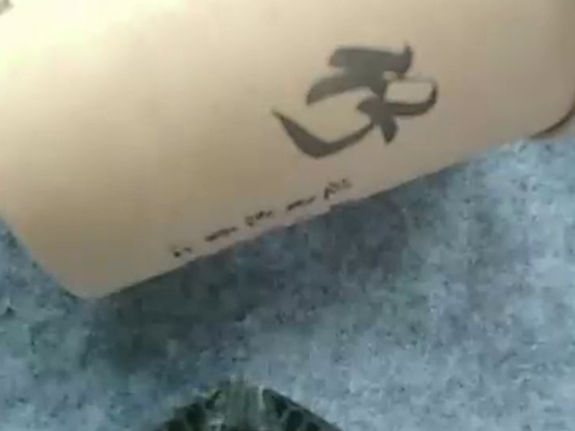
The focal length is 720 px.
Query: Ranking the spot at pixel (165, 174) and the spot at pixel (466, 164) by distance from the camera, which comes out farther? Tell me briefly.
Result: The spot at pixel (466, 164) is more distant.
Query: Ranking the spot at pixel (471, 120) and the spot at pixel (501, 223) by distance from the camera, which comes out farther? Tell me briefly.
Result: The spot at pixel (501, 223) is more distant.
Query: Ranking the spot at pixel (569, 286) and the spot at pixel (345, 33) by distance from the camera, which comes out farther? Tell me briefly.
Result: The spot at pixel (569, 286) is more distant.
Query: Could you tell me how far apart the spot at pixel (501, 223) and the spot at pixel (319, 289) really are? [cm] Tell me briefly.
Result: The distance is about 4.3 centimeters.
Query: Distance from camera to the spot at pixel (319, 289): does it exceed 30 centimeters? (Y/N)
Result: N.
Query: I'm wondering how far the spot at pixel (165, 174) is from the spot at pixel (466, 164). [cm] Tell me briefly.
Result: Just about 8.6 centimeters.
